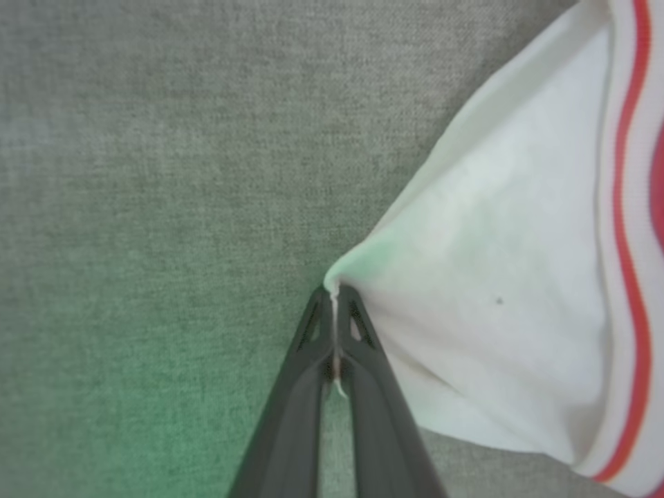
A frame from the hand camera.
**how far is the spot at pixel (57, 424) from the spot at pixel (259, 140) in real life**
8.9 cm

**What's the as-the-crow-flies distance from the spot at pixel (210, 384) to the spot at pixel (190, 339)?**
1.3 cm

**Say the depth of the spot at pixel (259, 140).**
8.2 cm

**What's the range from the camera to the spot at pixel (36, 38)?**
7.6 cm

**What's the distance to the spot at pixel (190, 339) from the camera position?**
8.7 cm

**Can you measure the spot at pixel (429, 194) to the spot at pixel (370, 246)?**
2.1 cm

